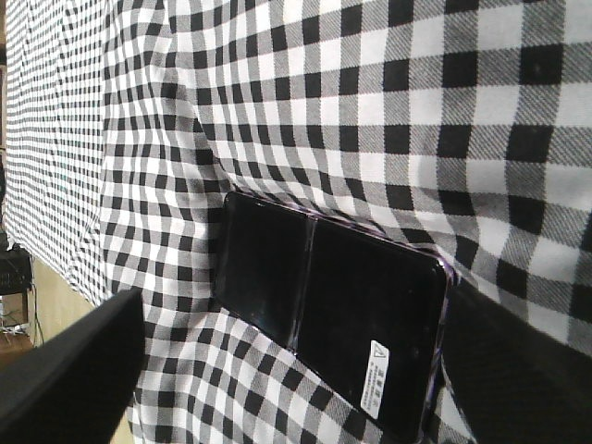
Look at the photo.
The phone sits 3.1 inches from the gripper's fingertips.
